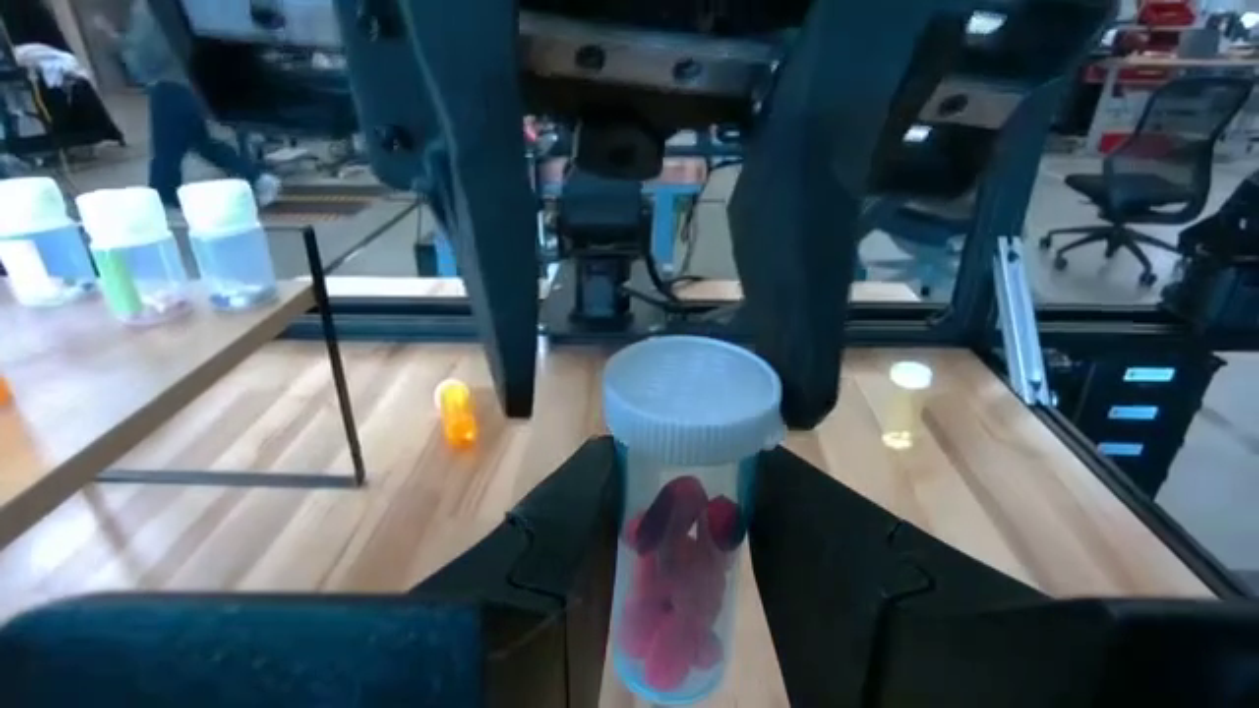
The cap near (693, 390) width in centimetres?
Somewhere near 2.6 cm.
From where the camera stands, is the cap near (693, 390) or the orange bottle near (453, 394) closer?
Closer: the cap
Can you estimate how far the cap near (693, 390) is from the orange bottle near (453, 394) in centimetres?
43.8 cm
